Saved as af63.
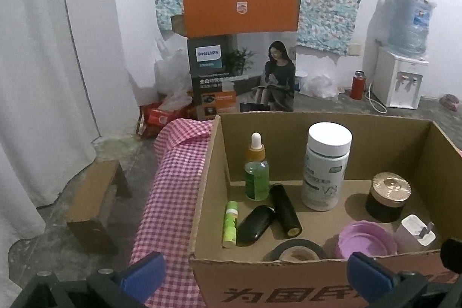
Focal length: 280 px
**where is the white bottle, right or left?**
Right

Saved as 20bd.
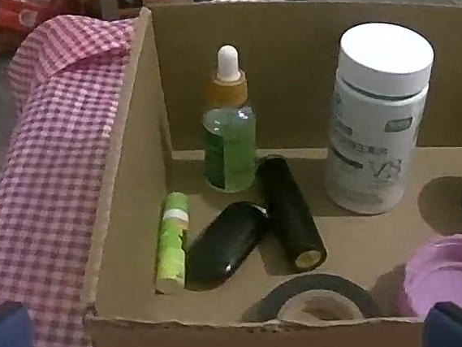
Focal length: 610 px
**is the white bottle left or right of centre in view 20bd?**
Right

